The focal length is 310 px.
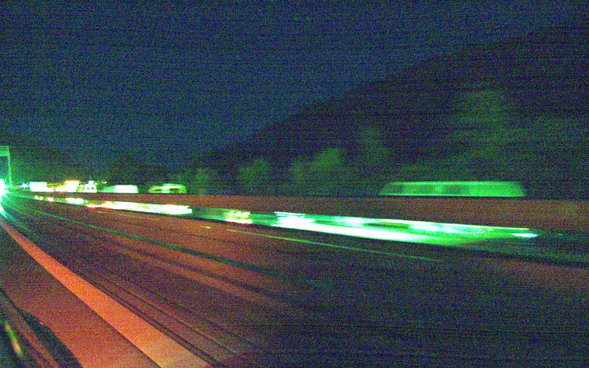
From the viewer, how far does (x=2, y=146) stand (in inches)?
2316

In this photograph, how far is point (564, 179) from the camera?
21844mm

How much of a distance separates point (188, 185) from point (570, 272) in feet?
181

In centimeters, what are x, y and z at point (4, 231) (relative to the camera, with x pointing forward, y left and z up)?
(1124, 1050, -172)

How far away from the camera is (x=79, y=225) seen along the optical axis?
1100cm

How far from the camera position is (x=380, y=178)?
27567 mm

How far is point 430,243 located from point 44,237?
1158 cm

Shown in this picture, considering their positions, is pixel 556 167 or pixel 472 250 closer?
pixel 472 250

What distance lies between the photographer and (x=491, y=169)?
25.0 metres

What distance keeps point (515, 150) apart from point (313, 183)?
17.6 m

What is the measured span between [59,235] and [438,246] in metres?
11.5

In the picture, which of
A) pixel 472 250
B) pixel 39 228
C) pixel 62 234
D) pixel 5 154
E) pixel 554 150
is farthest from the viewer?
pixel 5 154

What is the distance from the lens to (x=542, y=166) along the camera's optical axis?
76.3ft

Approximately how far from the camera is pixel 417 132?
78.1 m

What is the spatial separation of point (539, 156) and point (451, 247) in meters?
28.5

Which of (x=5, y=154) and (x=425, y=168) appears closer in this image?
(x=425, y=168)

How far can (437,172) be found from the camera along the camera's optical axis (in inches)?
953

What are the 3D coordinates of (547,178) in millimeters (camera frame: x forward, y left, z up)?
(22309, -18739, 358)

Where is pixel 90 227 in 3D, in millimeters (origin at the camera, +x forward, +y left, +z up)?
(10176, 6643, -1450)

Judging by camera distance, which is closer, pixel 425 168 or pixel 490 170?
pixel 490 170

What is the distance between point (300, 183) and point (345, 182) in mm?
6304

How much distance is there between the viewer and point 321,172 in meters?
34.0

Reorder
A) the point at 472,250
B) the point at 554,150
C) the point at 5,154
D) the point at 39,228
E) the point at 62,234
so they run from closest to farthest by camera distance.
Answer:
1. the point at 472,250
2. the point at 62,234
3. the point at 39,228
4. the point at 554,150
5. the point at 5,154
